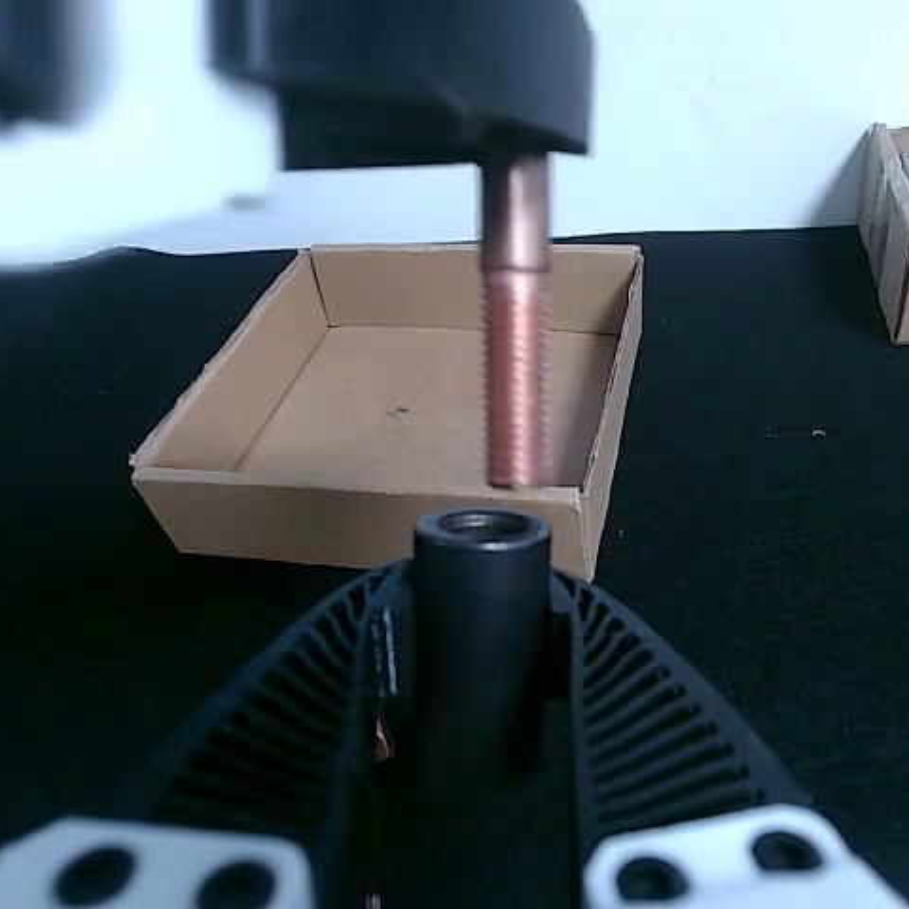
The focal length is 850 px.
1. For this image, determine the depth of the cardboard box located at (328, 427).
Its depth is about 35.8 cm.
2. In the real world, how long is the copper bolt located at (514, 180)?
close to 4.4 cm
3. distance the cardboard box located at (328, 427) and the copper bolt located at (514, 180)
Somewhere around 26.4 cm.
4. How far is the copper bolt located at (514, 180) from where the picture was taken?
The camera is 10.8 cm from the copper bolt located at (514, 180).
